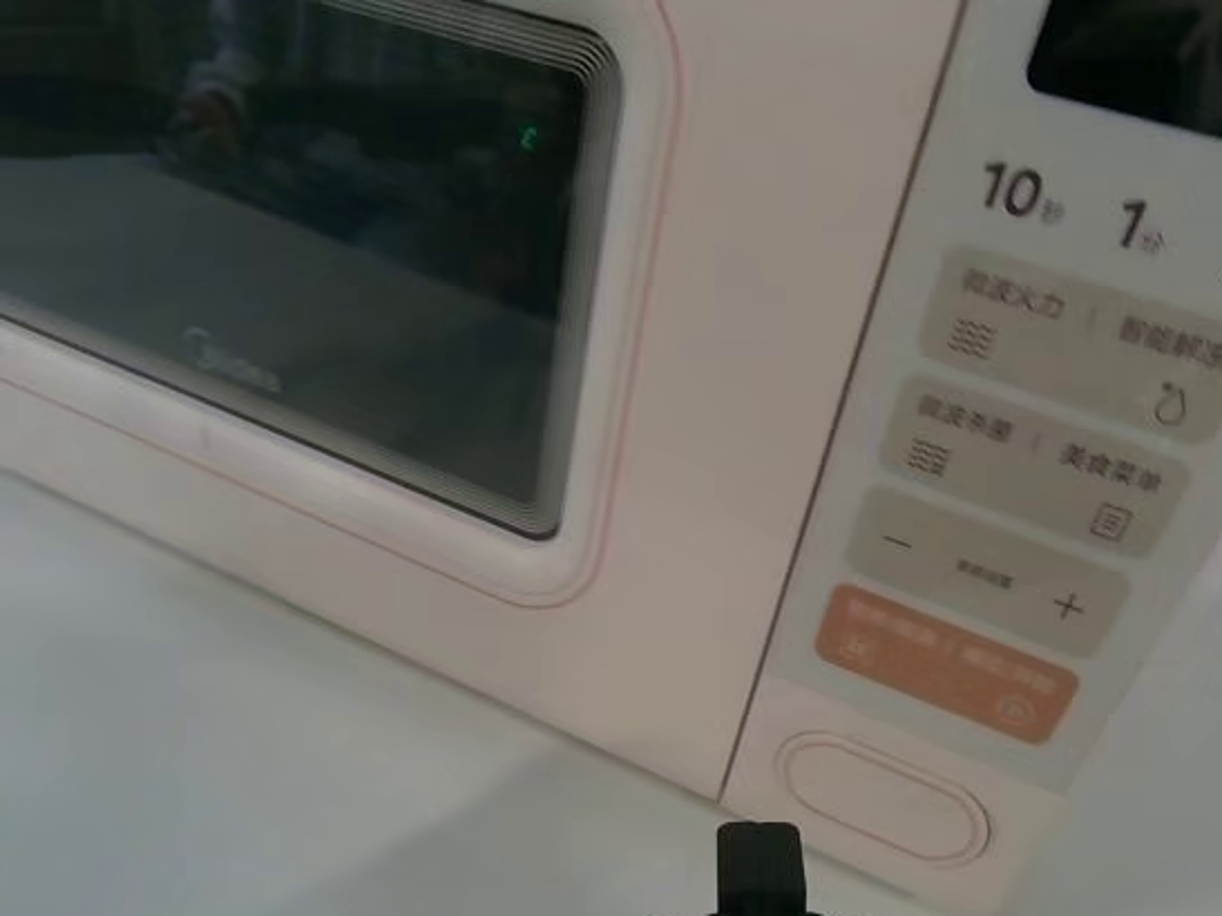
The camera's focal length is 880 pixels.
End to end, the button at (881, 796) spans about 0.056 m.
The z-distance from the camera to the button at (881, 796) is 0.229 m.
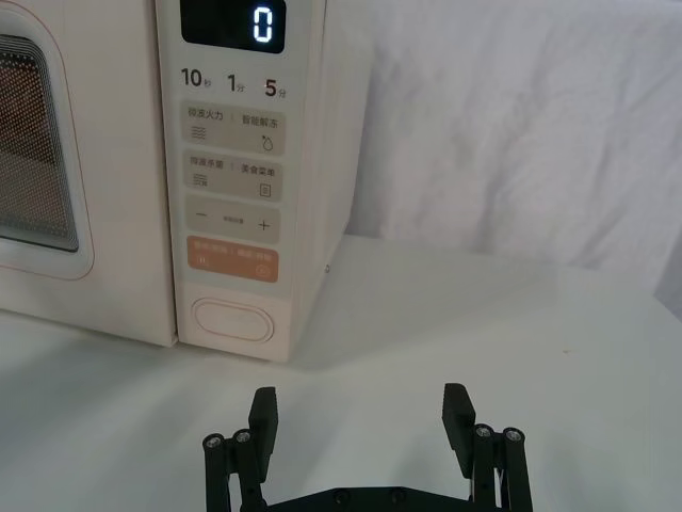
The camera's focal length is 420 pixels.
End to end, the orange button at (231, 259) spans about 0.058 m.
The z-distance from the camera to the orange button at (231, 259) is 0.258 m.
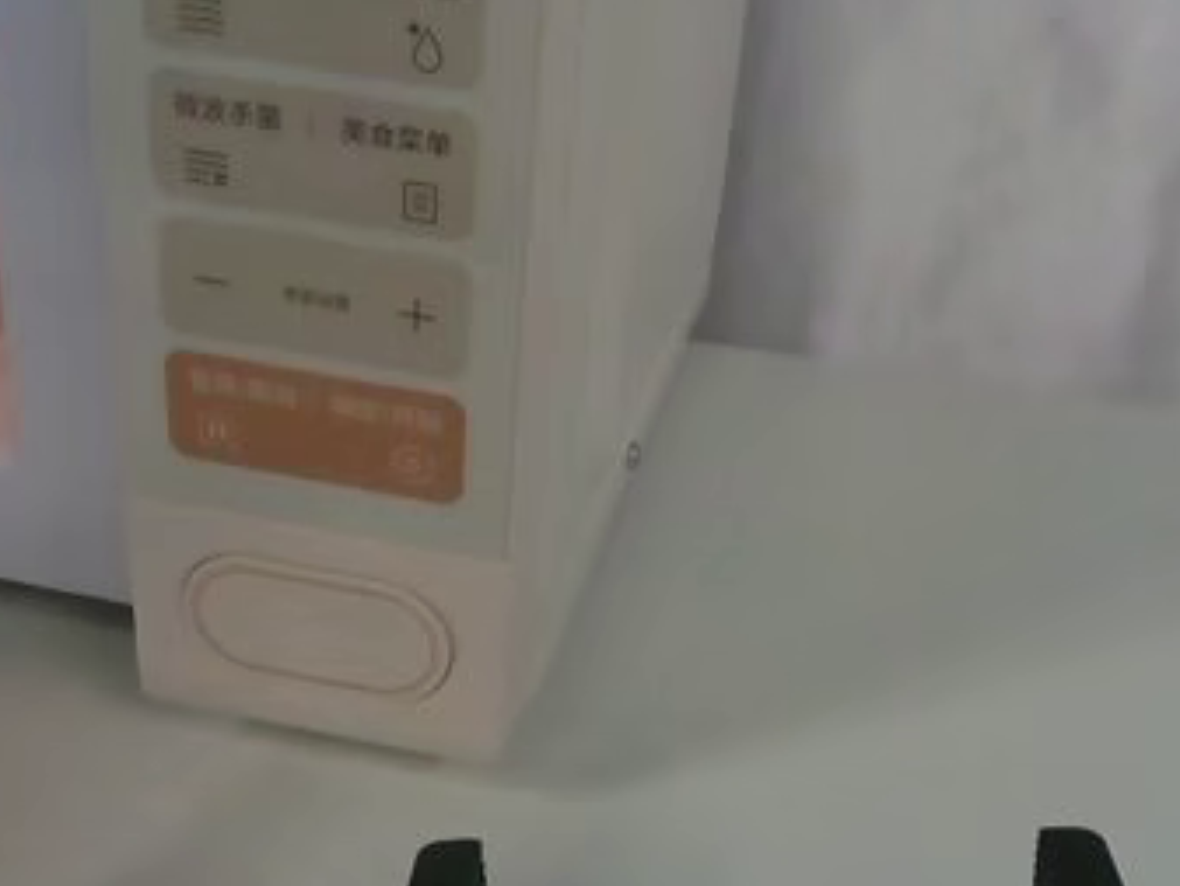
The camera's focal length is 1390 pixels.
End to end, the pill-shaped button at (316, 625) spans about 0.056 m.
The z-distance from the camera to the pill-shaped button at (316, 625) is 0.279 m.
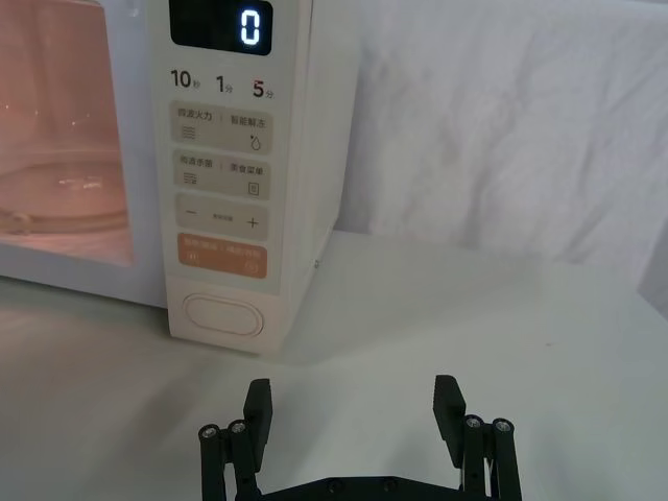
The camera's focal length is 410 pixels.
The z-distance from the camera to the control panel at (224, 166) is 0.232 m.
